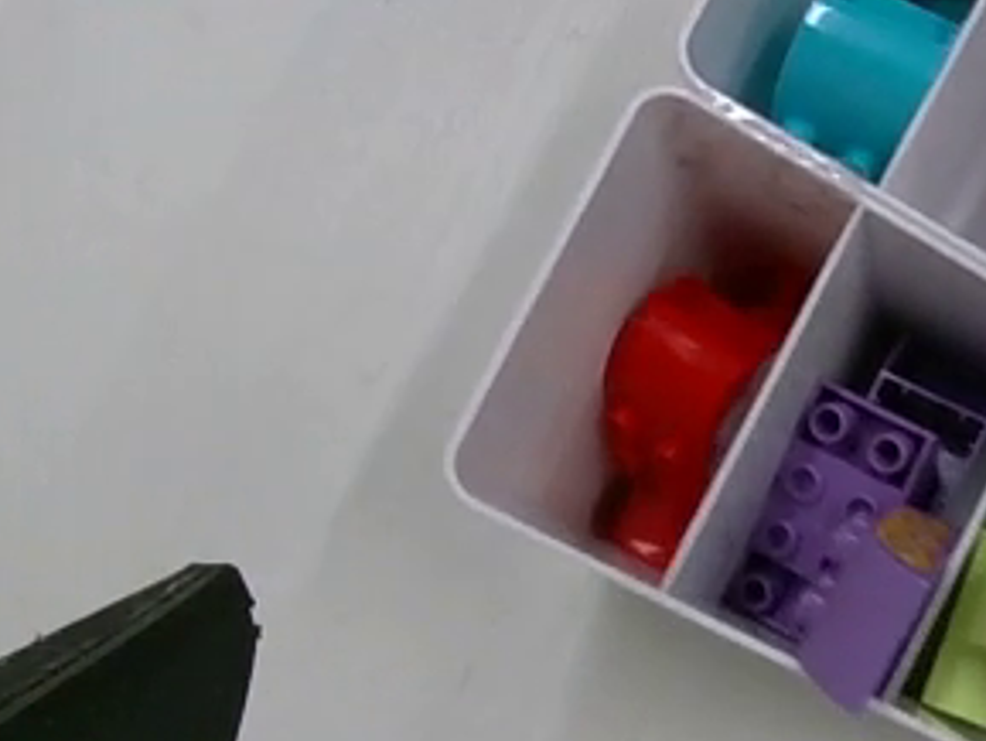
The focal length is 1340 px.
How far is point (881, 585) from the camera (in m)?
0.269
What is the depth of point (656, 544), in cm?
35.2
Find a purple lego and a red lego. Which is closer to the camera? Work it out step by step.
Purple lego: at (854, 643), depth ~ 27.3 cm
Red lego: at (687, 353), depth ~ 31.4 cm
Comparison: 27.3 < 31.4
Closer: purple lego
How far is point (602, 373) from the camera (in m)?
0.318
